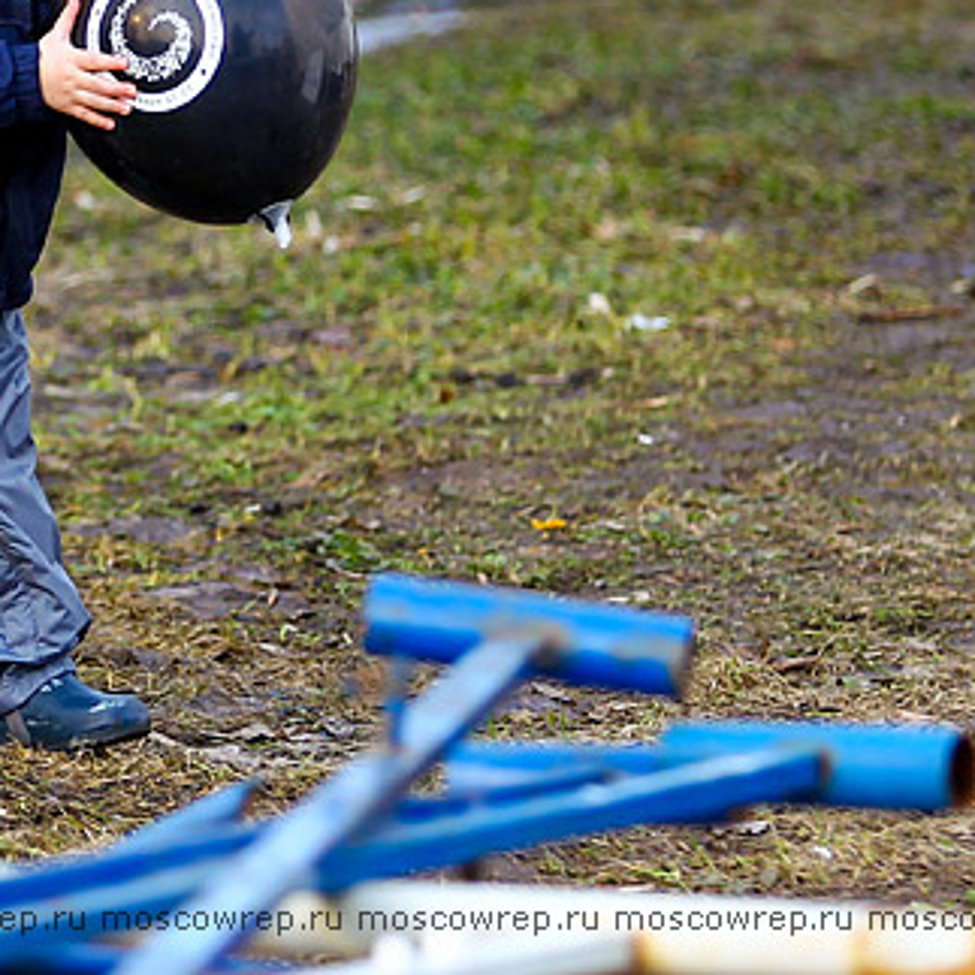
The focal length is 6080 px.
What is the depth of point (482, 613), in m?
4.76
